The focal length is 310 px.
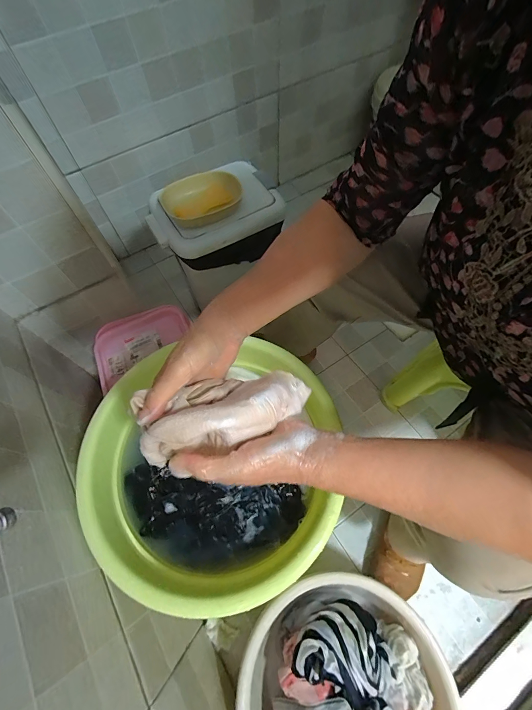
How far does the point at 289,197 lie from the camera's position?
1149mm

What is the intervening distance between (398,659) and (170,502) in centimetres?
43.6

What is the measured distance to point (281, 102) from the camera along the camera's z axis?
950mm

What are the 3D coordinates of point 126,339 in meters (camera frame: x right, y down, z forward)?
(-0.298, -0.032, 0.660)

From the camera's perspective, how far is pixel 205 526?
441mm

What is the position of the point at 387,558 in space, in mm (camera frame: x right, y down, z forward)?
(233, 390, 592)

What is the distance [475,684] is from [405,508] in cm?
56.5

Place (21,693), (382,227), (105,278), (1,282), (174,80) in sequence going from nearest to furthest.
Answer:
(21,693)
(382,227)
(1,282)
(105,278)
(174,80)

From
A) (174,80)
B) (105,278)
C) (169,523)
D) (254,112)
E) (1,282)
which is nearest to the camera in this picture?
(169,523)

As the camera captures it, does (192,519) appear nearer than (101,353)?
Yes

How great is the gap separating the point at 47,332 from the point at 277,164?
3.043 ft

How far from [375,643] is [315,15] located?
4.717 ft

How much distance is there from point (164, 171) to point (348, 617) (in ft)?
3.685

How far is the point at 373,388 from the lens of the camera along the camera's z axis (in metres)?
0.811

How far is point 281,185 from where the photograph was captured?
116.0 centimetres

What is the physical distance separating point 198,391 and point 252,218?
428 mm

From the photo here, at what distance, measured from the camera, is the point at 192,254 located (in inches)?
23.08

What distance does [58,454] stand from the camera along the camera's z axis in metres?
0.435

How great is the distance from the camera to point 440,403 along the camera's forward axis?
0.777 metres

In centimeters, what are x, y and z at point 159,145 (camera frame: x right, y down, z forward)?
(-28.7, -56.4, 83.0)

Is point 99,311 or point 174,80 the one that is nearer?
point 99,311

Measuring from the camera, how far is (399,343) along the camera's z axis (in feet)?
2.798

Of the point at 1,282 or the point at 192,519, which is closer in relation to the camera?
the point at 192,519
